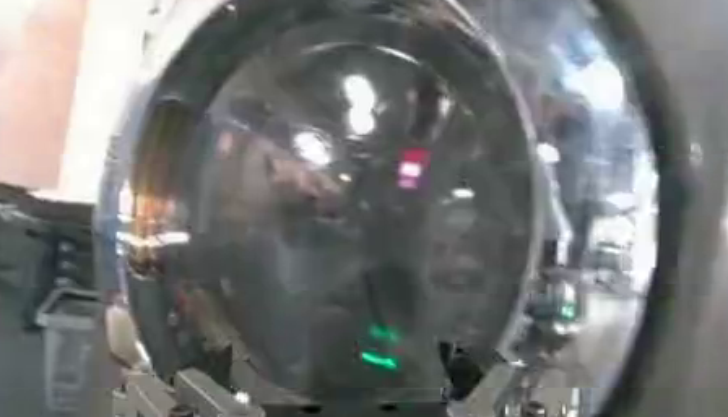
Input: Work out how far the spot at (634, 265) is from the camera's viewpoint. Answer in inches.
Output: 14.1
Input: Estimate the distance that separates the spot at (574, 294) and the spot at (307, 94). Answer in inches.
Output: 11.7
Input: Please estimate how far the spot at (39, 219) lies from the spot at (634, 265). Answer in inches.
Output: 62.9
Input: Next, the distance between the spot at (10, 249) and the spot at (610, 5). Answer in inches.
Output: 70.0
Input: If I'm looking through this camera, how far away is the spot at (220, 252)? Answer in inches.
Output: 22.2
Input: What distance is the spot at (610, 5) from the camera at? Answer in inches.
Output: 14.7
